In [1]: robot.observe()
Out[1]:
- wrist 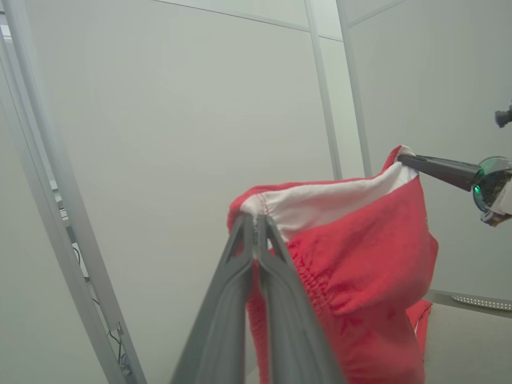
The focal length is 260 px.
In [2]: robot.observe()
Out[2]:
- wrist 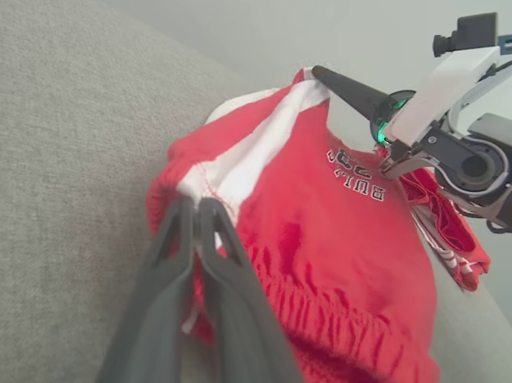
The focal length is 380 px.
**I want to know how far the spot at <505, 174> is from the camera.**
29 cm

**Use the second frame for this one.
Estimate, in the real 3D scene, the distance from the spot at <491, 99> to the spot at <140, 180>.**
111 cm

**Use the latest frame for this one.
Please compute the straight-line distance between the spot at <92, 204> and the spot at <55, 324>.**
5 cm

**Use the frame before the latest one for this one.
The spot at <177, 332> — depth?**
65 cm

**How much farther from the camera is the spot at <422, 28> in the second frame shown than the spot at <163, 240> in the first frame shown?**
14 cm

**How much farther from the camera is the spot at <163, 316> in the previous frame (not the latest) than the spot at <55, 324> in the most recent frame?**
52 cm

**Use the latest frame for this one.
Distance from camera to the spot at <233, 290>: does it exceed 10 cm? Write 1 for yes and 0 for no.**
0

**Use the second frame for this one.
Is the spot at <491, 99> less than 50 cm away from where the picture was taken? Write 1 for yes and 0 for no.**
0

